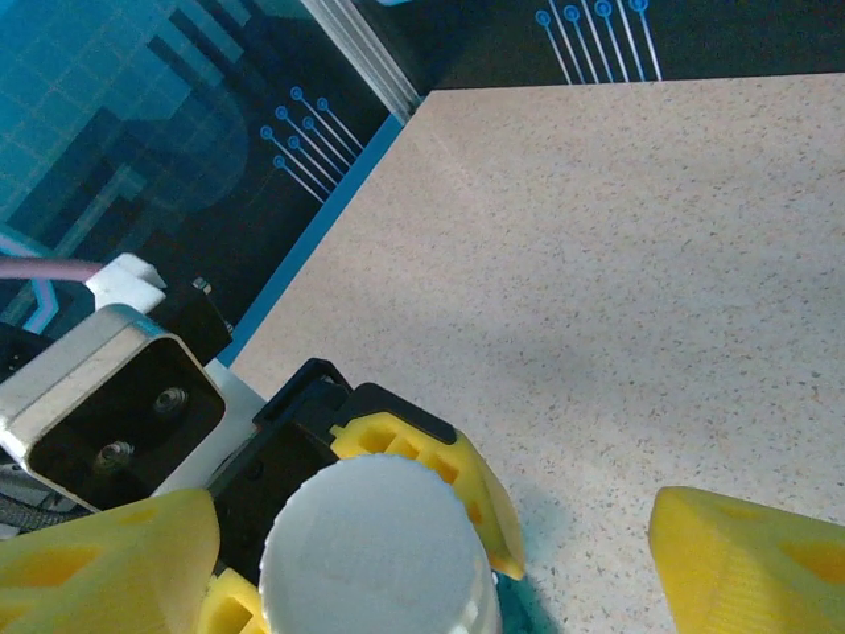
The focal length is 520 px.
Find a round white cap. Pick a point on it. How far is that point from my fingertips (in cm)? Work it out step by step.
Where the fingertips would meet: pixel (432, 514), depth ≈ 9.3 cm
Round white cap: pixel (374, 551), depth ≈ 9.4 cm
Ahead = object depth - fingertip depth = 9.4 - 9.3 = 0.1 cm
Right of the fingertips ≈ -1.1 cm
Down from the fingertips ≈ 0.7 cm
Total distance = √(ahead² + right² + down²) = √(0.1² + (-1.1)² + 0.7²) = 1.3 cm
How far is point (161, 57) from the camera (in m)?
0.626
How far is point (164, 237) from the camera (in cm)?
68.7
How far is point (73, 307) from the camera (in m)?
0.643
